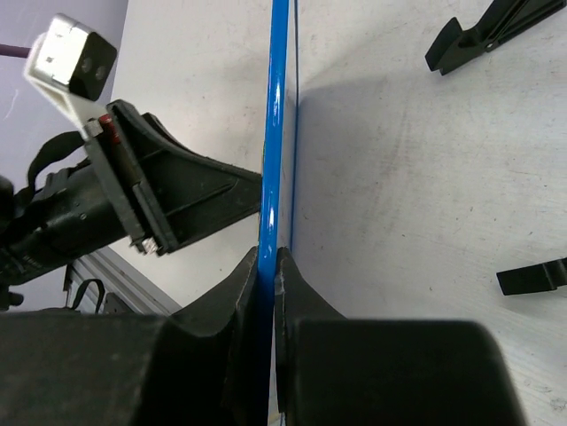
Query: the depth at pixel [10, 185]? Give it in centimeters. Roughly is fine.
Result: About 21 centimeters.
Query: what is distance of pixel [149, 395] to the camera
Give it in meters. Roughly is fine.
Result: The camera is 0.03 meters from pixel [149, 395].
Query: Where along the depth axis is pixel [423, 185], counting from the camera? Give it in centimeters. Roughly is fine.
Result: 24 centimeters, roughly.
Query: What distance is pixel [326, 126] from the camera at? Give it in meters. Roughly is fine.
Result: I'd estimate 0.31 meters.
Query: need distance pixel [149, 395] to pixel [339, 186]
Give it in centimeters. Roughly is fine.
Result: Looks like 27 centimeters.
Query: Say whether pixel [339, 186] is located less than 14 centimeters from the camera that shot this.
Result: no
